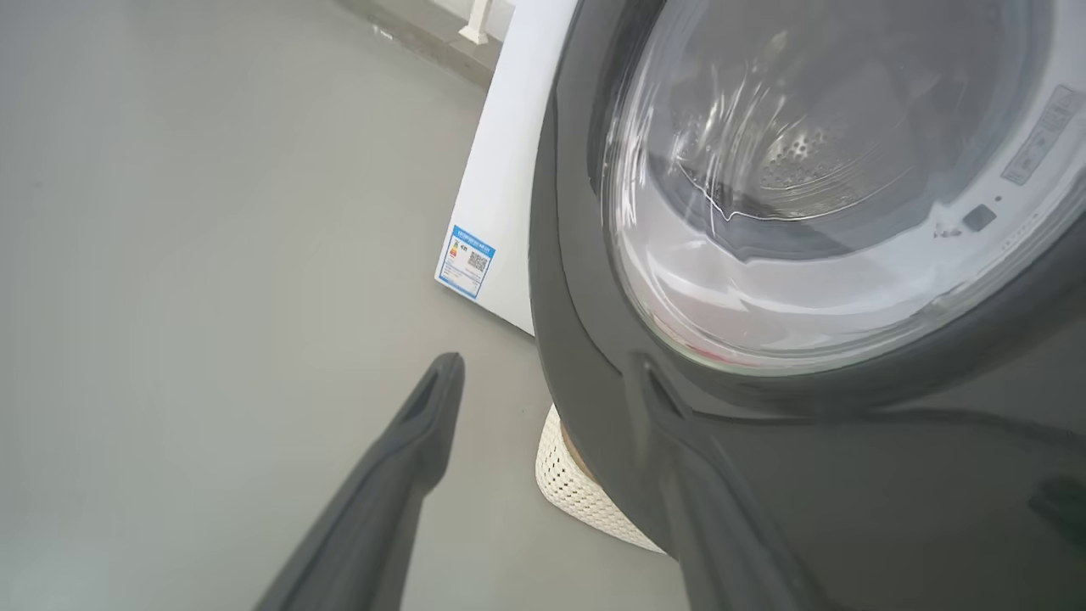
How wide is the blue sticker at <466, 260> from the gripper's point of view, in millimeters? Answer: ~72 mm
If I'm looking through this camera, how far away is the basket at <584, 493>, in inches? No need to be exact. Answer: ~18 in
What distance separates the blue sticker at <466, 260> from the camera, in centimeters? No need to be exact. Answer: ~64 cm
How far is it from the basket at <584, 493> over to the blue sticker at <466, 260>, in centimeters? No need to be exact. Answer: ~37 cm
